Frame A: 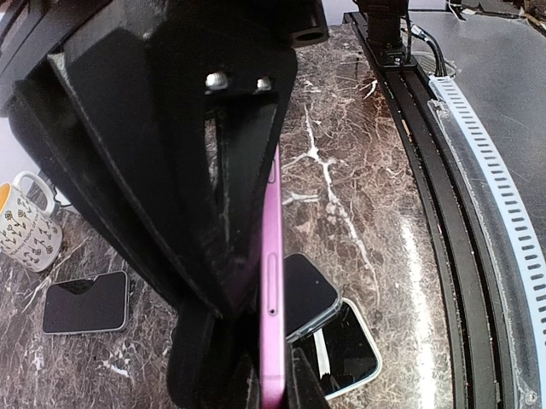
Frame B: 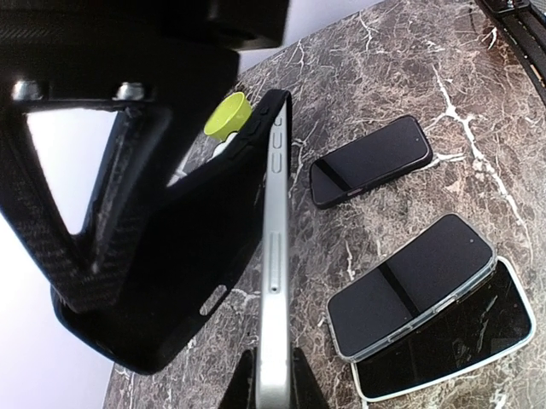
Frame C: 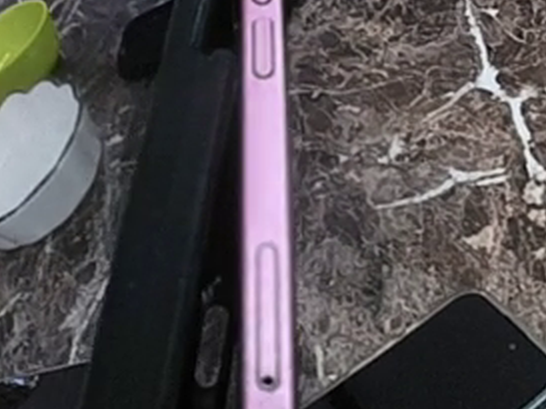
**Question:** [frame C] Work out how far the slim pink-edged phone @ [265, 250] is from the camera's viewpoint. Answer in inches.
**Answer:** 3.5 in.

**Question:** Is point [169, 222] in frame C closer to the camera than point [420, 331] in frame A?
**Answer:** Yep.

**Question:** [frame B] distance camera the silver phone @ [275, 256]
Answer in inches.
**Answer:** 3.1 in.

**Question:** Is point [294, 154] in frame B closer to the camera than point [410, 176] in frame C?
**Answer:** Nope.

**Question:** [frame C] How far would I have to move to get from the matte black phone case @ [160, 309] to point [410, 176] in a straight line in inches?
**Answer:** 11.4 in.

